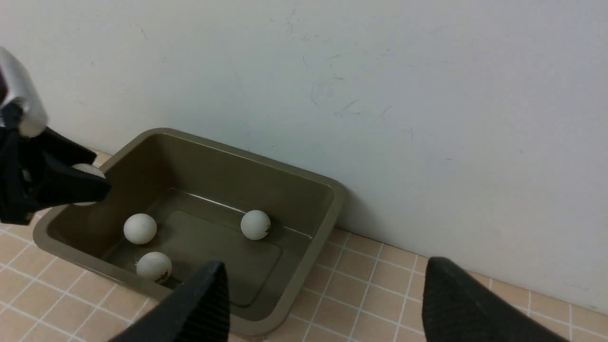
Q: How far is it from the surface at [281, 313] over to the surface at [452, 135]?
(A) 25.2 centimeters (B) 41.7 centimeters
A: (A)
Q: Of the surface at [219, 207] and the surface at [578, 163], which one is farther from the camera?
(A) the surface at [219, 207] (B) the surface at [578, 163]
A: (A)
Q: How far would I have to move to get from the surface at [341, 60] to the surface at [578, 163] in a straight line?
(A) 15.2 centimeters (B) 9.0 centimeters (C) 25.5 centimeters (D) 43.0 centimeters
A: (C)
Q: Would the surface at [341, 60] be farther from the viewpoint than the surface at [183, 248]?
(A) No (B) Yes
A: (A)
